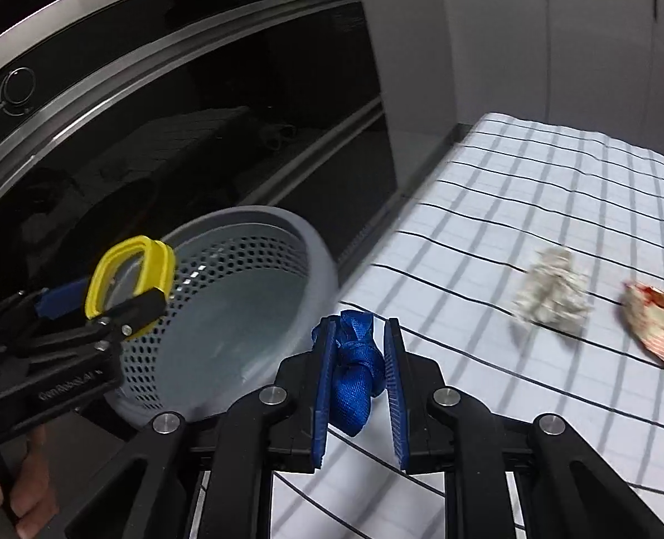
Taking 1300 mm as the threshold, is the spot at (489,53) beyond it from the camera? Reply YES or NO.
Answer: NO
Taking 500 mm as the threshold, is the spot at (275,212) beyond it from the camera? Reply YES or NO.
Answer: NO
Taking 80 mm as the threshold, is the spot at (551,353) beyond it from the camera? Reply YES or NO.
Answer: YES
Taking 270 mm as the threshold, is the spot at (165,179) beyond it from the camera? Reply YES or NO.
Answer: YES
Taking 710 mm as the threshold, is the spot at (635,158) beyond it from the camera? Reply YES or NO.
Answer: NO
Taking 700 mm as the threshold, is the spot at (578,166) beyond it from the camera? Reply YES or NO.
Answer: NO
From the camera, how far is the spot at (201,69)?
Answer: 400 mm
